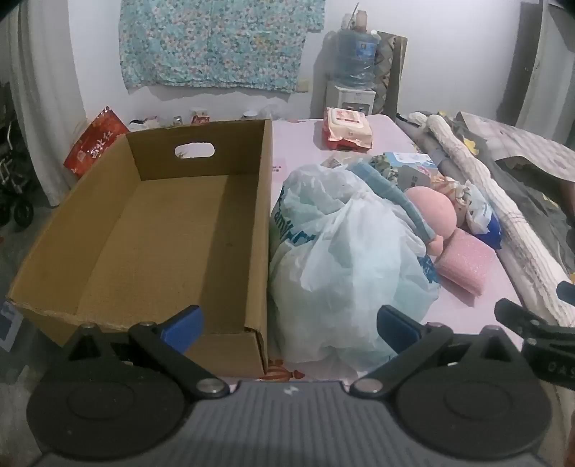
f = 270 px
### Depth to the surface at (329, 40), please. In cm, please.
About 136 centimetres.

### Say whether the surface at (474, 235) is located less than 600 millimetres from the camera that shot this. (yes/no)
Yes.

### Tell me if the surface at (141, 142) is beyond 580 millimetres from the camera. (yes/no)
No.

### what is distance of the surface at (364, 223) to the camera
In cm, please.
About 24 centimetres.

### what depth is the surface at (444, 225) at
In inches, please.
About 13 inches.

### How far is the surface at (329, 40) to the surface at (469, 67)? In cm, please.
About 117 centimetres.

